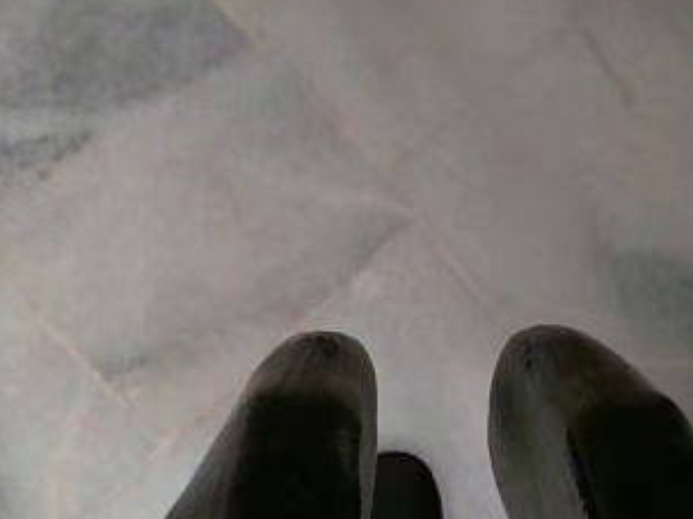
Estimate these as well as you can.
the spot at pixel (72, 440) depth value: 65.3cm
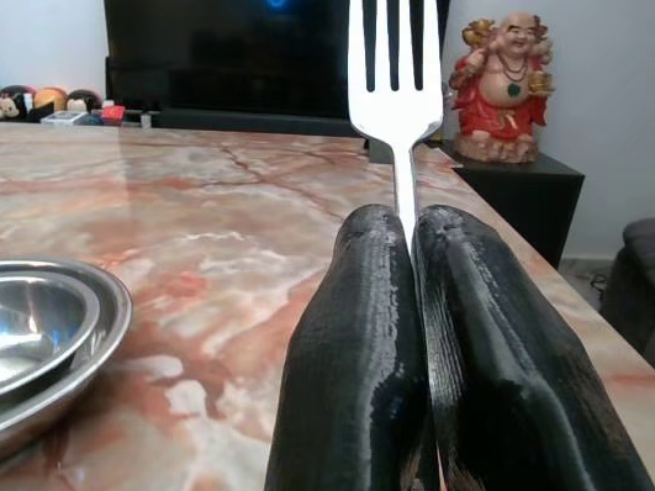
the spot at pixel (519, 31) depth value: 153.4cm
